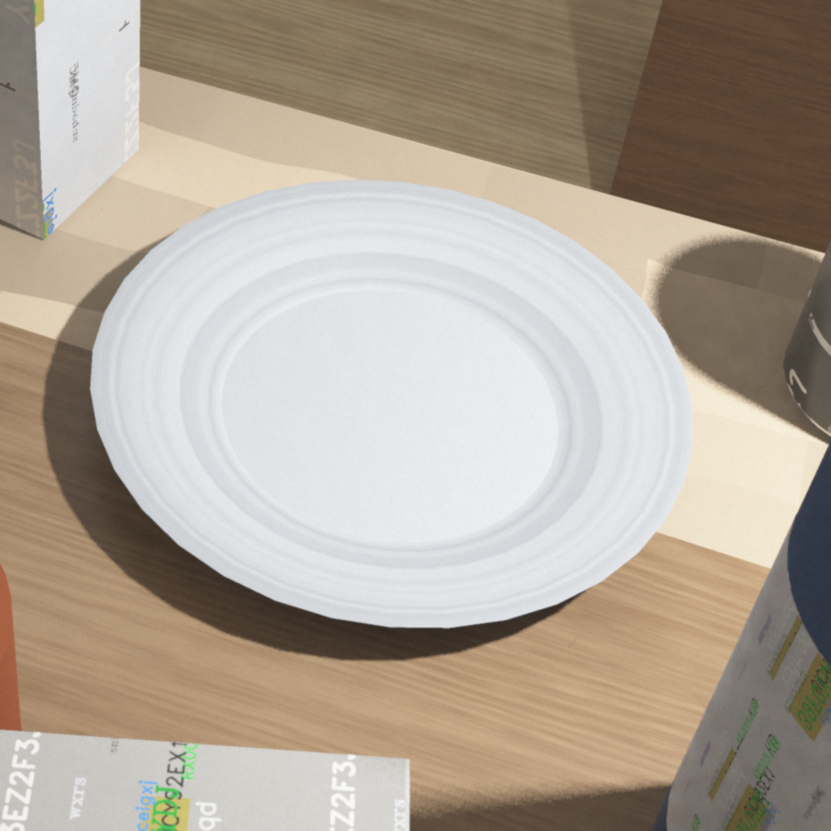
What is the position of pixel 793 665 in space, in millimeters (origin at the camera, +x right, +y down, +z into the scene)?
(83, 55, 383)

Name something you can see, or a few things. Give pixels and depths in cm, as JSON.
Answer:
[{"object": "plate", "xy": [391, 403], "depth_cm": 61.0}]

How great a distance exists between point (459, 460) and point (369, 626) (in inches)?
2.94

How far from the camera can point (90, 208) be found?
66.5cm

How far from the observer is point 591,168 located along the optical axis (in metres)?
1.979

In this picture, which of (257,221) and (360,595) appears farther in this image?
(257,221)

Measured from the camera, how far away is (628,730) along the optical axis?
0.536 m

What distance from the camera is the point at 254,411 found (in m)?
0.599

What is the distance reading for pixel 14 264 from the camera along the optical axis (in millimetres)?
639

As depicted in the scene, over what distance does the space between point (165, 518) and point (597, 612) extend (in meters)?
0.142

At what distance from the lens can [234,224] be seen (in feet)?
2.103

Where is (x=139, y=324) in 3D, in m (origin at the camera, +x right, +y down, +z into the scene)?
(-0.096, -0.032, 0.602)

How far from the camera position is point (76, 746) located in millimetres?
296

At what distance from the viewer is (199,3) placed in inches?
82.41

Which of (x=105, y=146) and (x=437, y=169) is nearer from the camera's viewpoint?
(x=105, y=146)

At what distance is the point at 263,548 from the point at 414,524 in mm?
54

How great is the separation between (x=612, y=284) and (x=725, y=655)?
15.3 centimetres

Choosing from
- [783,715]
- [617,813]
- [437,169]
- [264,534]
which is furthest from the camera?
[437,169]
